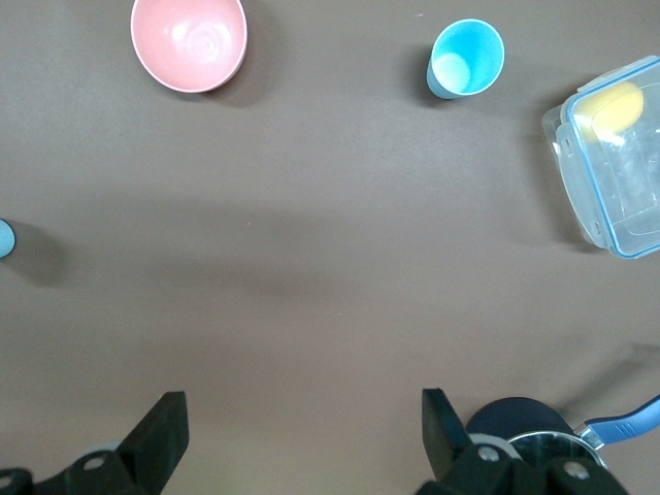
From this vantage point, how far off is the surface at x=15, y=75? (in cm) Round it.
Approx. 51 cm.
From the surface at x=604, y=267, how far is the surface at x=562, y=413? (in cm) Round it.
Approx. 22 cm.
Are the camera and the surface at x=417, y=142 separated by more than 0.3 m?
Yes.
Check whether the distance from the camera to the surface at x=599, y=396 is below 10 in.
No.
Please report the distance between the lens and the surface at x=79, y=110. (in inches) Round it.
Approx. 20 in.
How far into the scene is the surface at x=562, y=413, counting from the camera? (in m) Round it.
Approx. 0.58 m.
